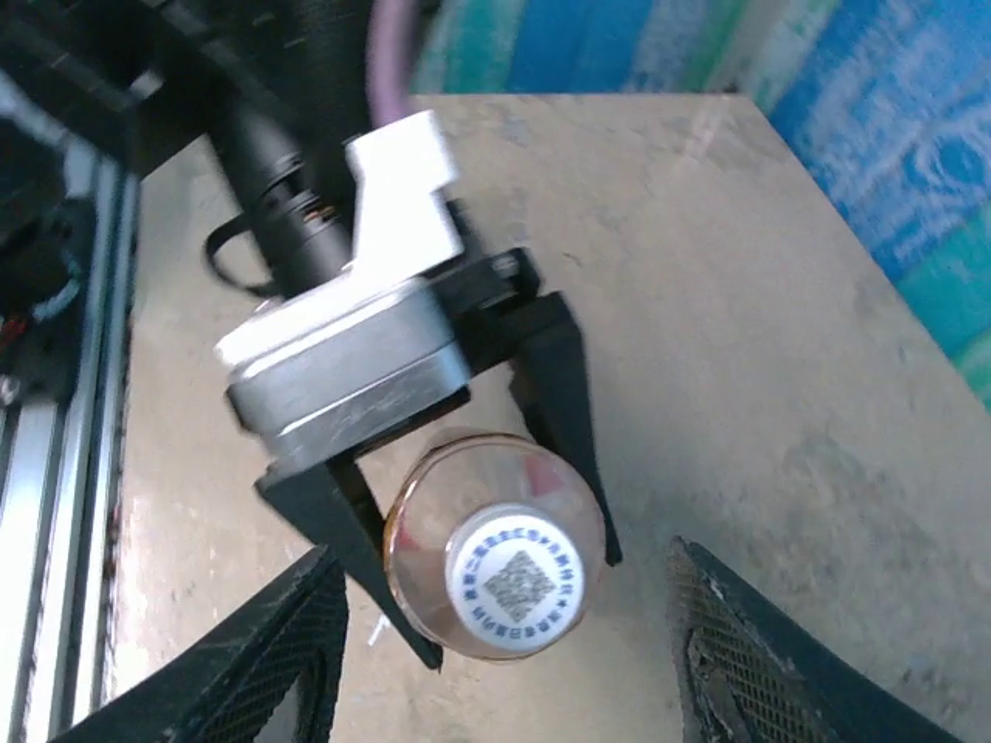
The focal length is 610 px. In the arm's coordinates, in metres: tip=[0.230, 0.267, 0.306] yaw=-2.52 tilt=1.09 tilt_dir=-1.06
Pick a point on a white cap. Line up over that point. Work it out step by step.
White cap: at (514, 573)
Spot straight below the gripper: (467, 626)
Gap right in the picture ~ 0.009 m
Gap up in the picture ~ 0.009 m
Picture right, in the arm's axes = (cos(yaw), sin(yaw)) = (cos(-2.52), sin(-2.52)) = (-0.813, -0.582)
Picture up, in the arm's axes = (-sin(yaw), cos(yaw)) = (0.582, -0.813)
Move = gap right * picture right + gap up * picture up = 0.009 * (-0.813, -0.582) + 0.009 * (0.582, -0.813) = (-0.002, -0.013) m
Goal = tip + move = (0.230, 0.267) + (-0.002, -0.013) = (0.228, 0.254) m
Length of the move = sqrt((-0.002)**2 + (-0.013)**2) = 0.013 m
Lined up before moving (within 0.02 m)? 0.013 < 0.02, so yes
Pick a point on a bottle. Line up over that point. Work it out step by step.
Bottle: at (493, 525)
Spot straight below the gripper: (467, 626)
Gap right in the picture ~ 0.003 m
Gap up in the picture ~ 0.018 m
Picture right, in the arm's axes = (cos(yaw), sin(yaw)) = (cos(-2.52), sin(-2.52)) = (-0.813, -0.582)
Picture up, in the arm's axes = (-sin(yaw), cos(yaw)) = (0.582, -0.813)
Move = gap right * picture right + gap up * picture up = 0.003 * (-0.813, -0.582) + 0.018 * (0.582, -0.813) = (0.008, -0.016) m
Goal = tip + move = (0.230, 0.267) + (0.008, -0.016) = (0.238, 0.251) m
Length of the move = sqrt(0.008**2 + (-0.016)**2) = 0.018 m
Lined up before moving (within 0.02 m)? 0.018 < 0.02, so yes
